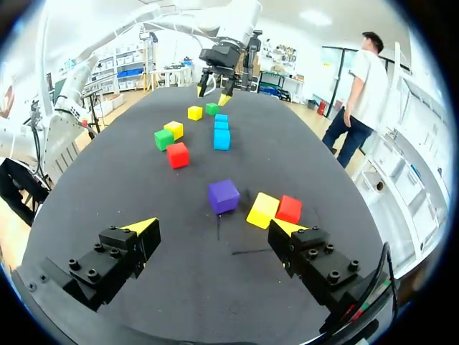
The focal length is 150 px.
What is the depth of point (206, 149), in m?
0.301
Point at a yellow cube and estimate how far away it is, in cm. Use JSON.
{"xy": [265, 206], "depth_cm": 17.1}
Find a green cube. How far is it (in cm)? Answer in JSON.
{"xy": [163, 136], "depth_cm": 26.9}
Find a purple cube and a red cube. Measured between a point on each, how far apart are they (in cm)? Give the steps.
Purple cube: pixel (224, 194), depth ≈ 18.0 cm
Red cube: pixel (177, 151), depth ≈ 23.7 cm
Difference across the image ≈ 9.3 cm
Depth difference = 23.7 − 18.0 = 5.7 cm
Distance = √(difference across the image² + depth difference²) = √(9.3² + 5.7²) = 10.9 cm
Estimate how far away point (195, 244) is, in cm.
15.7
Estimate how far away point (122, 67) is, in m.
3.091
